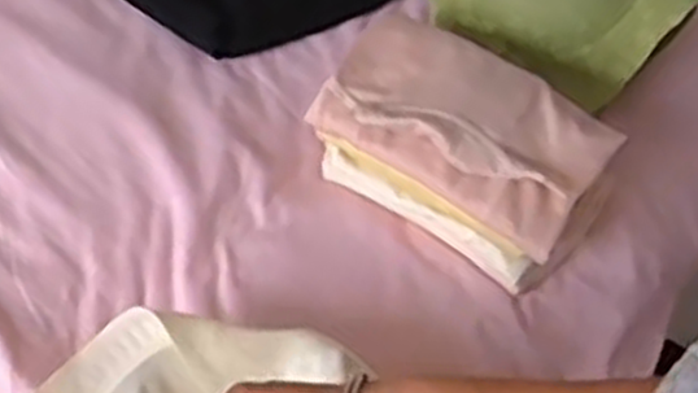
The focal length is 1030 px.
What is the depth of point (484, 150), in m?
0.669
